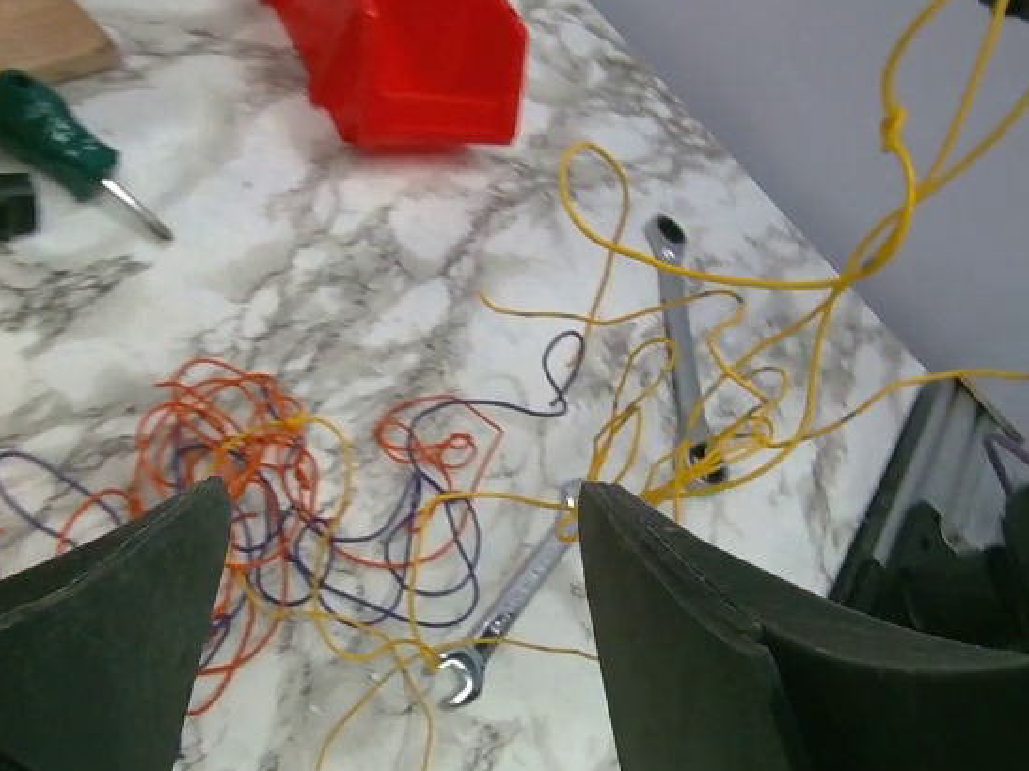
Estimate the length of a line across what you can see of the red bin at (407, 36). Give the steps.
Physical size: about 13.9 cm
Edges: (298, 49), (523, 49)
Size in the image = 523 - 298 = 225 px
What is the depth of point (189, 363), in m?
0.33
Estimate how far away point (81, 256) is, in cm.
32.9
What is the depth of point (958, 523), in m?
0.57
